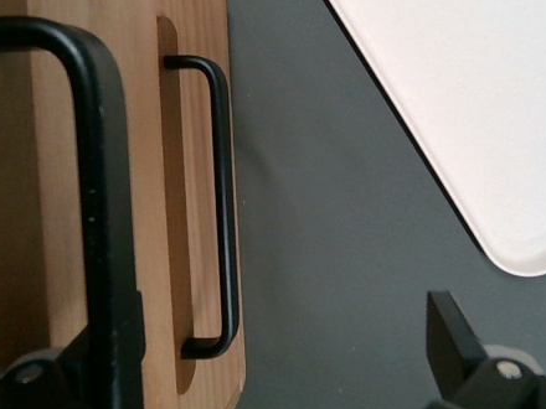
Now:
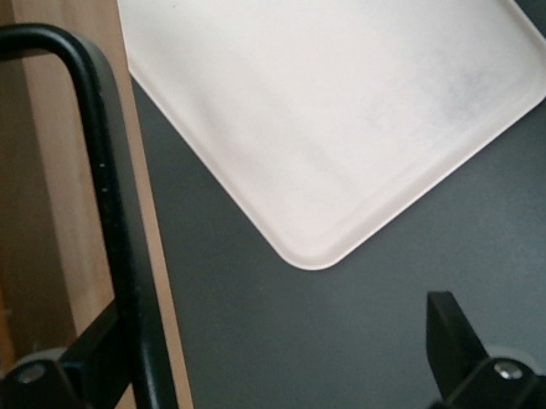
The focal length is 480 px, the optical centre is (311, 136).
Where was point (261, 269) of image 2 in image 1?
[458, 267]
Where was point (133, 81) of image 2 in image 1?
[352, 50]
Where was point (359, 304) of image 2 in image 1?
out of view
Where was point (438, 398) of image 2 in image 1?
on the gripper
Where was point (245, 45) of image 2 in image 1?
[480, 26]
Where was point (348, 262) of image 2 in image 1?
out of view
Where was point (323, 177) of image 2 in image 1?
[544, 179]
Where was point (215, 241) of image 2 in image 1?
[413, 230]
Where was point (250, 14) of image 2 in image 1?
out of view
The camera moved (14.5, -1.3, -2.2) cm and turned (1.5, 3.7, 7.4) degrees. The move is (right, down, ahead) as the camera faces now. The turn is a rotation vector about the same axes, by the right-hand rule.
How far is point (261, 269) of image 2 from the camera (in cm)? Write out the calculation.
In image 1: (458, 267)
Lens distortion: small
Corrected for the turn = (458, 267) rotated by (-1.5, -3.7, -7.4) degrees = (442, 260)
Parallax in x = 442 - 261 = 181 px
Pixels from centre = 442 - 311 = 131 px
Depth = (focal length × move right - pixels from centre × move ahead) / parallax = (480 × 14.5 - 131 × (-2.2)) / 181 = (6960 - (-288.2)) / 181 = 7248.2 / 181 = 40.0 cm
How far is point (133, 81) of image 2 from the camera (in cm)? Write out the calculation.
In image 1: (352, 50)
Lens distortion: small
Corrected for the turn = (352, 50) rotated by (-1.5, -3.7, -7.4) degrees = (310, 61)
Parallax in x = 310 - 133 = 177 px
Pixels from centre = 310 - 311 = -1 px
Depth = (focal length × move right - pixels from centre × move ahead) / parallax = (480 × 14.5 - (-1) × (-2.2)) / 177 = (6960 - 2.2) / 177 = 6957.8 / 177 = 39.3 cm
